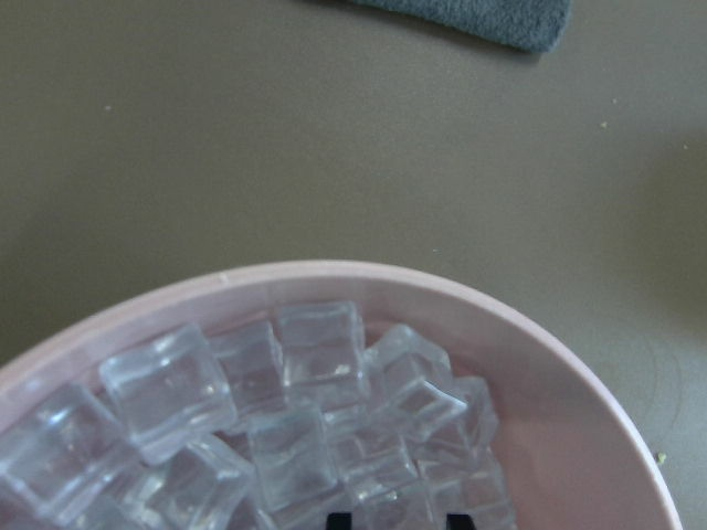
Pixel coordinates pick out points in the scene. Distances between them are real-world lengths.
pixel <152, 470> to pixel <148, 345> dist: 0.031 meters.
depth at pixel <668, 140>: 0.244 meters.
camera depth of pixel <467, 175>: 0.218 meters.
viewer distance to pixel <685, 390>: 0.243 meters.
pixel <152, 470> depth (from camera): 0.126 meters.
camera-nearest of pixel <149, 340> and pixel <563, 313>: Pixel <149, 340>.
